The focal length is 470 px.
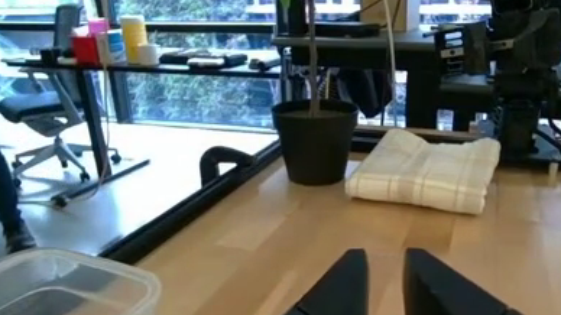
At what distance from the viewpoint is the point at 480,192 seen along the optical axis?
1.679ft

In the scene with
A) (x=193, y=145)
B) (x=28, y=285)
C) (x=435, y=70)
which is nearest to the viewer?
(x=28, y=285)

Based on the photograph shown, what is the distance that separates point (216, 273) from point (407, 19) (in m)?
0.90

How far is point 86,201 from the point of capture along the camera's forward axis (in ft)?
8.88

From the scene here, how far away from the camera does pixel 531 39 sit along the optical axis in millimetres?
506

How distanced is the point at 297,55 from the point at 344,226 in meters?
0.71

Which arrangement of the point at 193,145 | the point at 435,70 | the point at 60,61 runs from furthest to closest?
the point at 193,145, the point at 60,61, the point at 435,70

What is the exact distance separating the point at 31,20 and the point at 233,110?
1519 mm

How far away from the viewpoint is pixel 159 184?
2.89 m

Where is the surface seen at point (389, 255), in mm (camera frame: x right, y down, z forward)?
(110, 98, 456)

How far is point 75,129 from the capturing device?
307.0 cm

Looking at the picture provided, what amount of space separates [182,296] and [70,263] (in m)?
0.11

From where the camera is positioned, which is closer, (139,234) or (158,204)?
(139,234)

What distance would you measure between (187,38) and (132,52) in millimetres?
987

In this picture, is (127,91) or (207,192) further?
(127,91)

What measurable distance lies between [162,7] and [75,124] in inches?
36.71

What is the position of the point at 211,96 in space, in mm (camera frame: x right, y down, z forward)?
(-475, -431, 3460)

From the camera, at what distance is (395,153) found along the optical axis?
620mm

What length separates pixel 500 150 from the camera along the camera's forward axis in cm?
67.7

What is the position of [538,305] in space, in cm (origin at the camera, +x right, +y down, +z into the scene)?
(21.7, 12.4, 36.1)

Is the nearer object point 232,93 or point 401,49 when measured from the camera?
point 401,49

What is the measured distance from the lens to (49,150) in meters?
3.01

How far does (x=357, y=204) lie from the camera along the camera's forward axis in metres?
0.57
